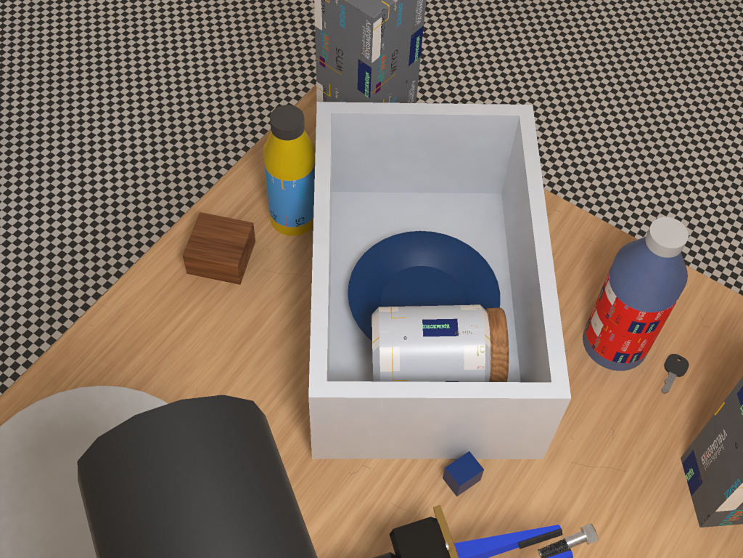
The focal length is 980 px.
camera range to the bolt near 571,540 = 68cm
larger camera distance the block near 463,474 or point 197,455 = The block near 463,474
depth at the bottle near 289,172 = 88cm
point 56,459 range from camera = 83cm
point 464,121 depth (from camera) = 91cm
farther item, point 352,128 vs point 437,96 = Point 437,96
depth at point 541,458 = 85cm
